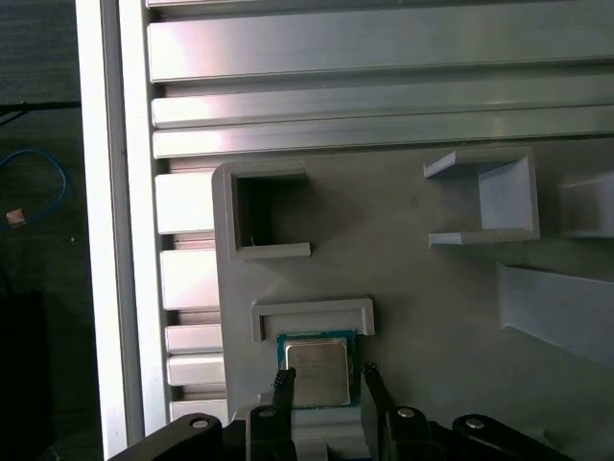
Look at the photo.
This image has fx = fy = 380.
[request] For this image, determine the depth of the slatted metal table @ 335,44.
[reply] Roughly 19.8 cm from the viewpoint.
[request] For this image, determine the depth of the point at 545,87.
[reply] Roughly 19.9 cm from the viewpoint.
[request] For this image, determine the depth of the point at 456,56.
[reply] Roughly 19.8 cm from the viewpoint.
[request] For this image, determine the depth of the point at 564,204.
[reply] Roughly 19.0 cm from the viewpoint.
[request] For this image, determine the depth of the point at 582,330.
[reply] Roughly 13.7 cm from the viewpoint.
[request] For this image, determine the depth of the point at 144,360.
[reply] Roughly 20.0 cm from the viewpoint.
